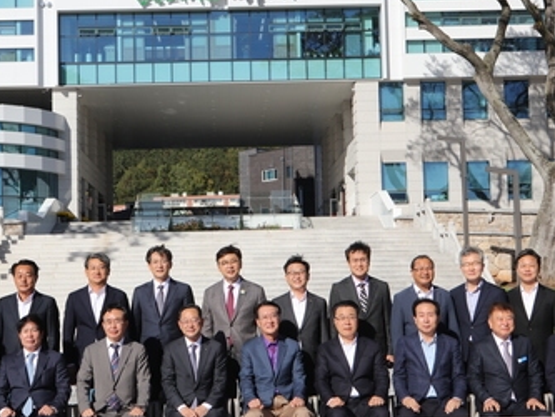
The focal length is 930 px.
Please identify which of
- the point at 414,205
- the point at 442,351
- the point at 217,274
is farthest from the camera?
the point at 414,205

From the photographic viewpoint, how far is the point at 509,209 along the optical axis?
37724mm

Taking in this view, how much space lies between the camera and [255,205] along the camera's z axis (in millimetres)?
35485

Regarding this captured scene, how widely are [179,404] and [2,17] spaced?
35.8 metres

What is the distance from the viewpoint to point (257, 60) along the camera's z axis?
133 ft

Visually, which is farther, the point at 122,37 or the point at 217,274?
the point at 122,37

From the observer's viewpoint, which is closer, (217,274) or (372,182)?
(217,274)

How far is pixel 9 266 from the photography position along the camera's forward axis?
27.0 metres

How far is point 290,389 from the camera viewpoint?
7.88m

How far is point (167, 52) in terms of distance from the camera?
40.4 meters

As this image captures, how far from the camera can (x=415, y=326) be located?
8.21 m

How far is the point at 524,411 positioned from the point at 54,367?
154 inches

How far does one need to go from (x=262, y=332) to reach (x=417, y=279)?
1640 mm

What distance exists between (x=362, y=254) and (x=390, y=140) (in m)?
32.9

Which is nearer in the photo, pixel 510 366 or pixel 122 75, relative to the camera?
pixel 510 366

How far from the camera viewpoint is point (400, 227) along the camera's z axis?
33.5 meters

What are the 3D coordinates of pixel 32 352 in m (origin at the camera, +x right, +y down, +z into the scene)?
(-2.07, 1.22, 7.75)

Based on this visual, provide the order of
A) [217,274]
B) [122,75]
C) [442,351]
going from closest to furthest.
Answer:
[442,351]
[217,274]
[122,75]

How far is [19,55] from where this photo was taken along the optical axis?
1578 inches

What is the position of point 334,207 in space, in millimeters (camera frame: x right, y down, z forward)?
(3024, -39, 50455)

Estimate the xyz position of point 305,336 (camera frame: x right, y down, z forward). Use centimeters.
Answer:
(26, 117, 858)

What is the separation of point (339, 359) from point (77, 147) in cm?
3480

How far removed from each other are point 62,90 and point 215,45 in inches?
277
